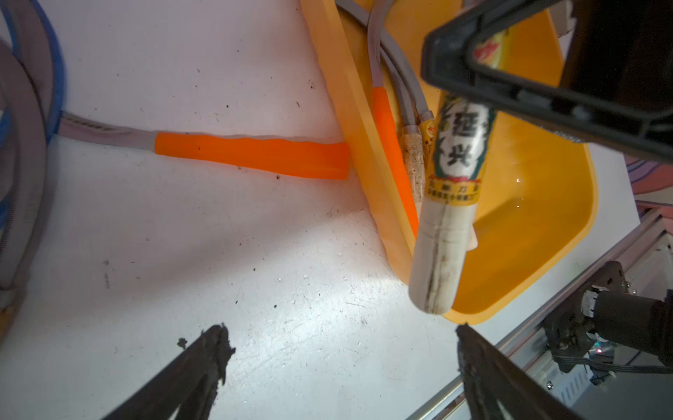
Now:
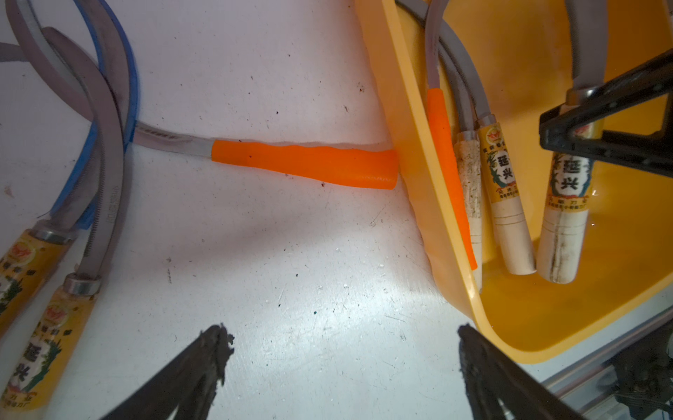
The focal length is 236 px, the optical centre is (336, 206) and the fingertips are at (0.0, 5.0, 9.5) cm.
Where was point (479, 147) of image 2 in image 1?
[421, 139]
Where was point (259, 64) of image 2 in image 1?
[206, 58]
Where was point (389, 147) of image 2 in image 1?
[341, 140]
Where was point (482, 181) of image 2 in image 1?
[425, 169]
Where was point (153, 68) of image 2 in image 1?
[82, 55]
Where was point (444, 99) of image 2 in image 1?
[387, 97]
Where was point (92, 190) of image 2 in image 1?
[3, 187]
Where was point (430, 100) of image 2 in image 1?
[375, 98]
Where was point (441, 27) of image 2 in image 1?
[382, 33]
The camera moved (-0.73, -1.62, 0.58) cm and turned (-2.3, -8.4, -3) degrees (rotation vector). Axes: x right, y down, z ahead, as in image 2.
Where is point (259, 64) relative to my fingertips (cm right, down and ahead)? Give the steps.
In image 1: (206, 58)
Lens distortion: small
With the camera's turn undone = (206, 58) rotated by (2.3, 8.4, 3) degrees = (253, 49)
Disparity in y = 49 - 64 = -15 px
Pixels from centre = 49 - 206 = -157 px
Depth = (focal length * move down - pixels from centre * move ahead) / disparity = (236 * (-1.62) - (-157) * 0.58) / (-15) = (-382.32 - (-91.06)) / (-15) = -291.26 / (-15) = 19.4 cm
Right of the camera ~ -6.4 cm
Down from the camera ~ -11.0 cm
From the fingertips = (right, down, depth) - fingertips = (-6.4, -11.0, 19.4) - (0.0, 5.0, 9.5) = (-6.4, -16.0, 9.9) cm
Between the fingers? no
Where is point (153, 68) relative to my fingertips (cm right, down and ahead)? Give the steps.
In image 1: (82, 55)
Lens distortion: small
With the camera's turn undone = (82, 55) rotated by (2.3, 8.4, 3) degrees = (149, 51)
Disparity in y = 51 - 68 = -17 px
Pixels from centre = 51 - 206 = -155 px
Depth = (focal length * move down - pixels from centre * move ahead) / disparity = (236 * (-1.62) - (-155) * 0.58) / (-17) = (-382.32 - (-89.9)) / (-17) = -292.42 / (-17) = 17.2 cm
Right of the camera ~ -13.4 cm
Down from the camera ~ -9.5 cm
From the fingertips = (right, down, depth) - fingertips = (-13.4, -9.5, 17.2) - (0.0, 5.0, 9.5) = (-13.4, -14.5, 7.7) cm
Between the fingers? no
